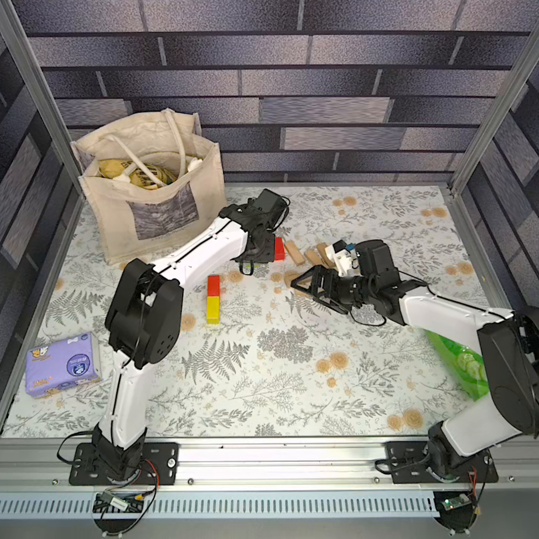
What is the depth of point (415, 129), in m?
1.129
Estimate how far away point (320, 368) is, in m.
0.878
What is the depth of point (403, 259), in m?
1.062
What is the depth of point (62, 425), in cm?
80.5
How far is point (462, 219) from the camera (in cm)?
120.8
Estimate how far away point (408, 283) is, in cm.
70.9
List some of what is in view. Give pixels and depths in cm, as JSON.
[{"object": "purple white small box", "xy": [73, 361], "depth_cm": 82.6}, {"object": "yellow items inside bag", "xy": [107, 168], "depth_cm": 92.3}, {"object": "aluminium front rail", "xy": [257, 462], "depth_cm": 77.1}, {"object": "beige canvas tote bag", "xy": [149, 176], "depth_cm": 91.0}]
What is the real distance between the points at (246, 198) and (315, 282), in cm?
47.3
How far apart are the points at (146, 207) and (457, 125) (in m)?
0.892
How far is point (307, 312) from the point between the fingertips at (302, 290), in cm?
9.3
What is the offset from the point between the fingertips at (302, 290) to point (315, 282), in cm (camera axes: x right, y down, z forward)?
1.3, -3.4, -9.6
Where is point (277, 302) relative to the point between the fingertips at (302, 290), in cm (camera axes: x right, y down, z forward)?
-5.2, 4.4, 8.8
